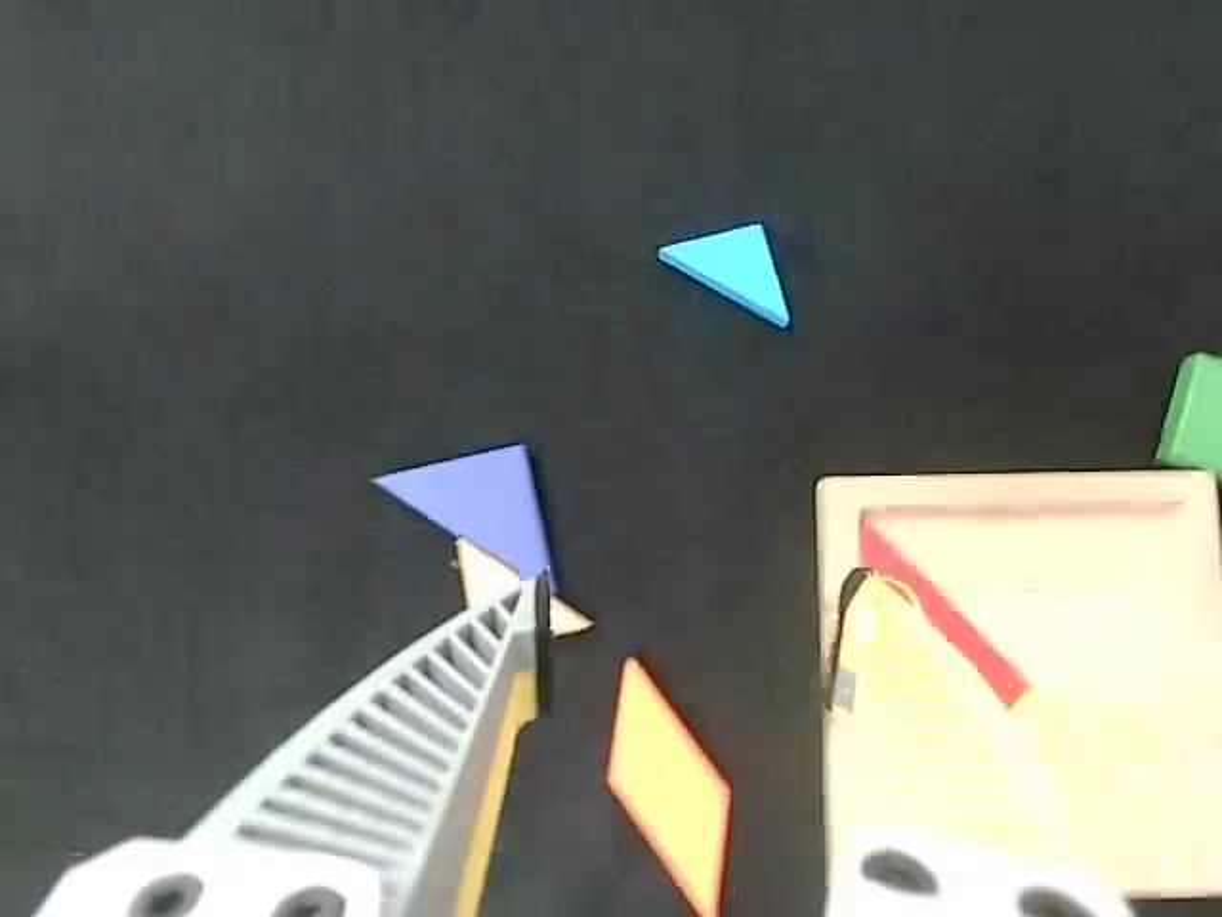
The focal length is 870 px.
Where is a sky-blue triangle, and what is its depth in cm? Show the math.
Pixel: (730, 274)
Opposite edges: (721, 290), (759, 224)
Apparent size = sqrt((759 - 721)^2 + (290 - 224)^2) = 76 px
Physical size ≈ 2.5 cm
Depth = focal length * physical size / apparent size = 870 * 2.5 / 76 = 28.6 cm
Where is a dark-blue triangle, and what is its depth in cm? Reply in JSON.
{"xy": [480, 501], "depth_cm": 26.5}
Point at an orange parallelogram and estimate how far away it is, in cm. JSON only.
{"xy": [669, 780], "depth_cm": 25.4}
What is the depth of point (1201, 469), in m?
0.27
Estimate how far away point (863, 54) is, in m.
0.29
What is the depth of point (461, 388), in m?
0.28
